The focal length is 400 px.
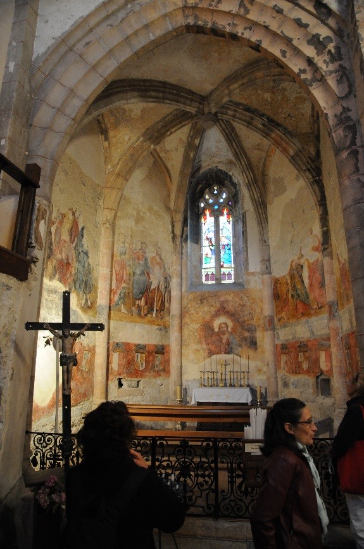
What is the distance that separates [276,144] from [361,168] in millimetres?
5536

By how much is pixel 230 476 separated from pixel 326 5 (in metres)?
6.26

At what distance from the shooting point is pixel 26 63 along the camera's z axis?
5.61m

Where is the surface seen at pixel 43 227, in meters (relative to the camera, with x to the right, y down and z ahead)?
(-1.84, -0.63, 5.30)

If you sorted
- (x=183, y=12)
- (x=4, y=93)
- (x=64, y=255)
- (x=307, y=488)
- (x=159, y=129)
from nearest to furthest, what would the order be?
(x=307, y=488) < (x=4, y=93) < (x=183, y=12) < (x=64, y=255) < (x=159, y=129)

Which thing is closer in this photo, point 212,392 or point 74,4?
point 74,4

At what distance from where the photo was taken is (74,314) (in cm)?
869

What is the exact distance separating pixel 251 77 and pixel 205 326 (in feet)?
22.9

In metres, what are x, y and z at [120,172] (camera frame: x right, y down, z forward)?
(-1.63, -2.69, 10.60)

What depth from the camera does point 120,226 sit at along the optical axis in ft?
36.0

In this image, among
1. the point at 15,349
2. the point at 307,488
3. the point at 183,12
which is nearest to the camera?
the point at 307,488

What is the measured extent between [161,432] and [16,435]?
368 centimetres

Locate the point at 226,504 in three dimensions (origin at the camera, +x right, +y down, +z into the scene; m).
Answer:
(0.52, 2.65, 4.62)

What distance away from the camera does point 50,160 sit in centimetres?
554

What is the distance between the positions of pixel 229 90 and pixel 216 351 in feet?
23.7

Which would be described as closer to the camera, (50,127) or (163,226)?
(50,127)

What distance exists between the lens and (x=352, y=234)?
496 centimetres

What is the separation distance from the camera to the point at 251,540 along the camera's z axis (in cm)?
406

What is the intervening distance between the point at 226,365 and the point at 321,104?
27.1ft

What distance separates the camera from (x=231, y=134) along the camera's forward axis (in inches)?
460

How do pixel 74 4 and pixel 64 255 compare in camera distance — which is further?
pixel 64 255

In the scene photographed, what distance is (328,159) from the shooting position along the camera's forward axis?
29.6 feet

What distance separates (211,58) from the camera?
8.83 meters
